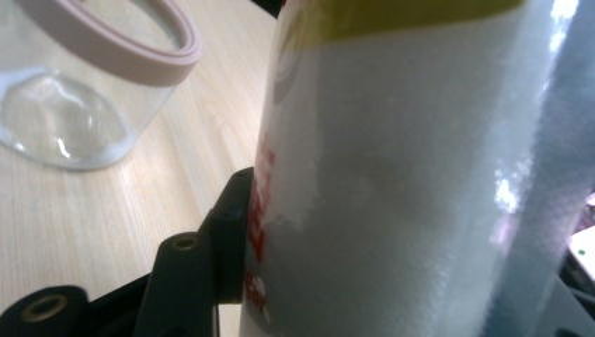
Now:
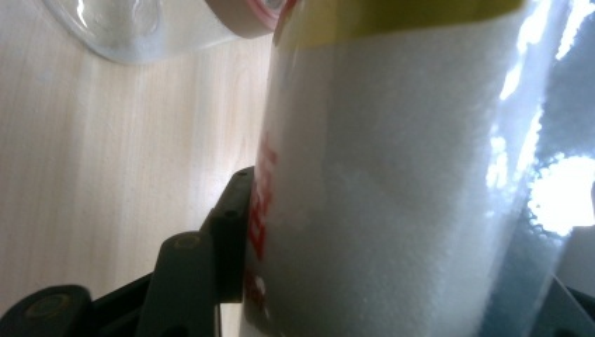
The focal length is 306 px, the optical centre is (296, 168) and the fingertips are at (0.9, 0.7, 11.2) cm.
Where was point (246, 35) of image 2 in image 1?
[179, 84]
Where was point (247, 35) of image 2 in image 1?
[180, 83]
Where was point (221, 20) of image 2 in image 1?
[146, 84]
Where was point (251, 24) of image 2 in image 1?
[175, 70]
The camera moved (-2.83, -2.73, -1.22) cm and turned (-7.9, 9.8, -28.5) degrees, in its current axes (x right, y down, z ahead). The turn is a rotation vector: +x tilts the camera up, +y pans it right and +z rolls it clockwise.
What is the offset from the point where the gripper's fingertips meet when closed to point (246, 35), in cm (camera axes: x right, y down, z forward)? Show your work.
Match in image 1: (179, 84)
Lens distortion: small
Corrected for the turn = (179, 84) rotated by (7.9, -9.8, 28.5) degrees = (182, -37)
Parallax in y = -37 − 35 = -72 px
Pixels from centre = -37 − 168 = -205 px
Depth = (focal length × move down − pixels from centre × move ahead) ÷ parallax = (306 × (-2.73) − (-205) × (-1.22)) ÷ (-72) = (-835.38 − 250.1) ÷ (-72) = -1085.48 ÷ (-72) = 15.1 cm
Right of the camera = (x − centre x) × depth ÷ focal length = (246 − 296) × 15.1 ÷ 306 = -2.5 cm
Down from the camera = (y − centre y) × depth ÷ focal length = (35 − 168) × 15.1 ÷ 306 = -6.6 cm
Offset = (right, down, depth) − fingertips = (-2.5, -6.6, 15.1) − (0.9, 0.7, 11.2) = (-3.4, -7.3, 3.9) cm
Is that point where the fingertips would close? no
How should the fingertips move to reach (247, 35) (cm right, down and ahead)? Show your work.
Match in image 1: (180, 83)
Lens distortion: small
Corrected for the turn = (180, 83) rotated by (7.9, -9.8, 28.5) degrees = (183, -38)
Parallax in y = -38 − 35 = -73 px
Pixels from centre = -38 − 168 = -206 px
Depth = (focal length × move down − pixels from centre × move ahead) ÷ parallax = (306 × (-2.73) − (-206) × (-1.22)) ÷ (-73) = (-835.38 − 251.32) ÷ (-73) = -1086.7 ÷ (-73) = 14.9 cm
Right of the camera = (x − centre x) × depth ÷ focal length = (247 − 296) × 14.9 ÷ 306 = -2.4 cm
Down from the camera = (y − centre y) × depth ÷ focal length = (35 − 168) × 14.9 ÷ 306 = -6.5 cm
Offset = (right, down, depth) − fingertips = (-2.4, -6.5, 14.9) − (0.9, 0.7, 11.2) = (-3.3, -7.2, 3.7) cm
Is that point where the fingertips would close? no
